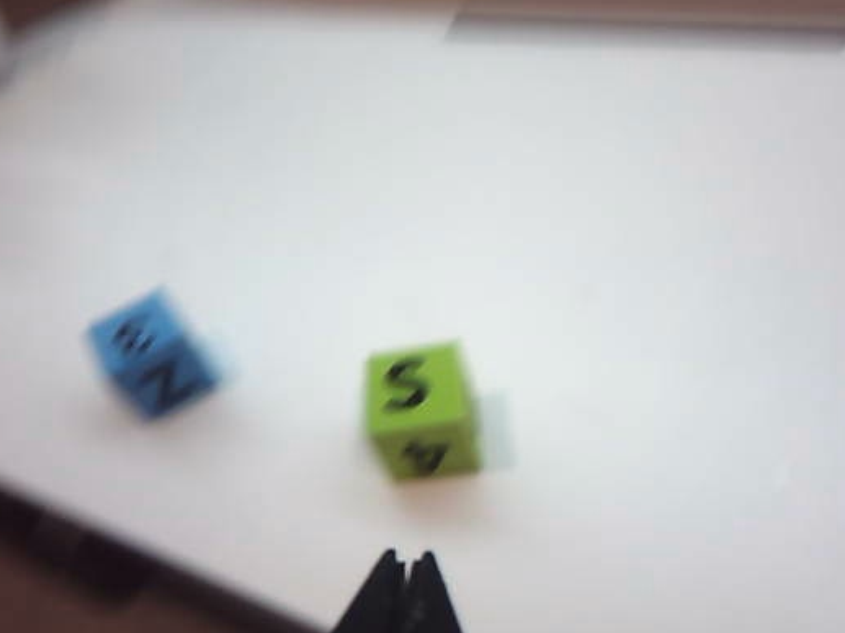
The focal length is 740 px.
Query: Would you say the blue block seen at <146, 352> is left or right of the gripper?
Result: left
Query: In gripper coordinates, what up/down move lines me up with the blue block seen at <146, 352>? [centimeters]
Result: down 17.2
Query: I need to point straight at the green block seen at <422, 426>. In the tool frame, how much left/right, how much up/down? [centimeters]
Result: left 2.4, down 16.3
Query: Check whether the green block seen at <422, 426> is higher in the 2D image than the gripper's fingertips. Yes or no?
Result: yes
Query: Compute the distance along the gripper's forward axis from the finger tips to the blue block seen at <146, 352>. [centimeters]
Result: 28.4
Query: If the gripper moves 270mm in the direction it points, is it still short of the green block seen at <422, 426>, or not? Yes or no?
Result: no
